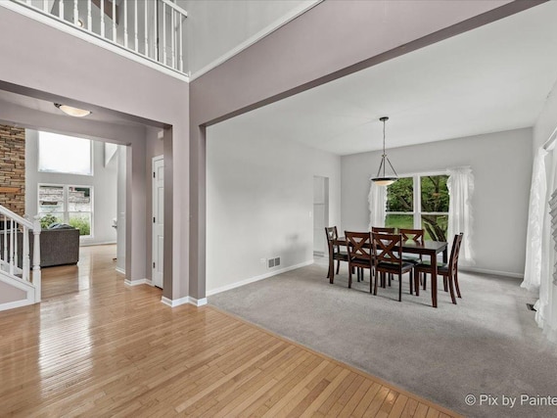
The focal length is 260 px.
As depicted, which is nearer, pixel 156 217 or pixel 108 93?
pixel 108 93

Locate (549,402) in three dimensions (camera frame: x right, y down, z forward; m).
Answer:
(1.78, 1.28, 1.83)

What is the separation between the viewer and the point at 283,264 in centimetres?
516

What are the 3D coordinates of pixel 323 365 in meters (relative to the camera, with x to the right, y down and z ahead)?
(0.36, 1.26, 2.14)

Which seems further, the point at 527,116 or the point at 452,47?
the point at 527,116

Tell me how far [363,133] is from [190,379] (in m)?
4.69

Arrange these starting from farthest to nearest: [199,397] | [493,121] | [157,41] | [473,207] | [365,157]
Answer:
[365,157] → [473,207] → [493,121] → [157,41] → [199,397]

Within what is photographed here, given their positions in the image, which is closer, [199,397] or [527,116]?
[199,397]

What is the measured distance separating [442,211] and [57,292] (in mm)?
7202

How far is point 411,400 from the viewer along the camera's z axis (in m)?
1.78

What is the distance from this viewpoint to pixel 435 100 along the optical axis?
139 inches

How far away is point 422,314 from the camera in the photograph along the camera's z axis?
126 inches

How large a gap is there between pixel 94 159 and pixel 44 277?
5413 mm

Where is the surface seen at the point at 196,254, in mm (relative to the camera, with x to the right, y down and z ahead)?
(-1066, 580, 3319)

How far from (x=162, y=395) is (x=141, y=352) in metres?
0.64

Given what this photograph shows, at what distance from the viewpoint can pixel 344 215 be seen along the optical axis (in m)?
7.12

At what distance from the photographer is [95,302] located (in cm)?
334

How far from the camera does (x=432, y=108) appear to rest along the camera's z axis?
12.5ft

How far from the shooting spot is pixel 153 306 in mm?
3262

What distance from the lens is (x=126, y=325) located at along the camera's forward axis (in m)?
2.73

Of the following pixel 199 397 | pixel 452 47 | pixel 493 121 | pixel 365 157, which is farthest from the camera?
pixel 365 157

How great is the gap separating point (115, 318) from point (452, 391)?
323cm

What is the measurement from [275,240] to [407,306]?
2401mm
